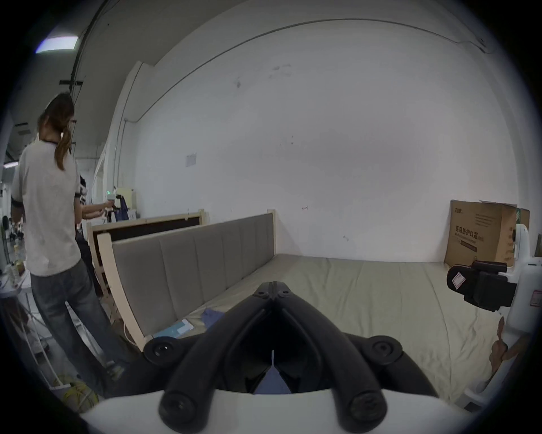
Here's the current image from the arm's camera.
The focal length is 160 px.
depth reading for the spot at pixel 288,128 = 123 cm.
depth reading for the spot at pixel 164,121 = 206 cm.
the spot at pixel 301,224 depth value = 128 cm.
